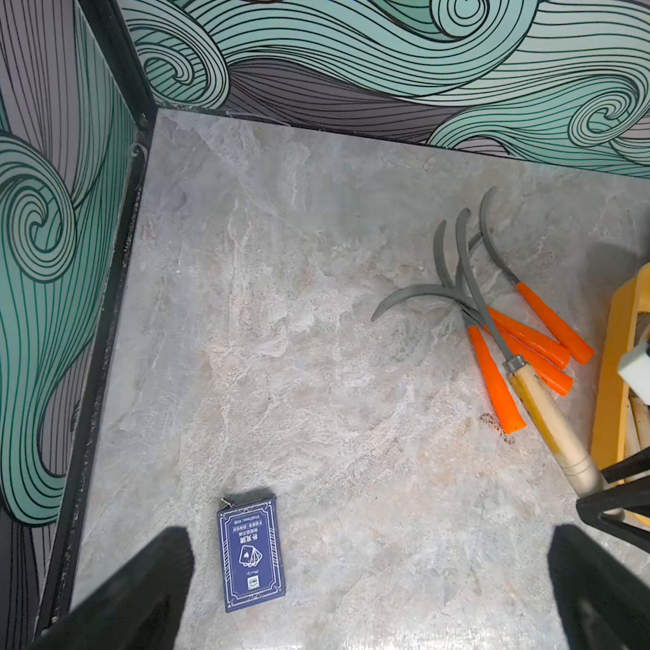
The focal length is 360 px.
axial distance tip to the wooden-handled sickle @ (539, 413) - 159 millimeters
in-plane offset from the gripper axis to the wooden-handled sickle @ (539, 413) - right by 130 millimeters / down by 89 millimeters
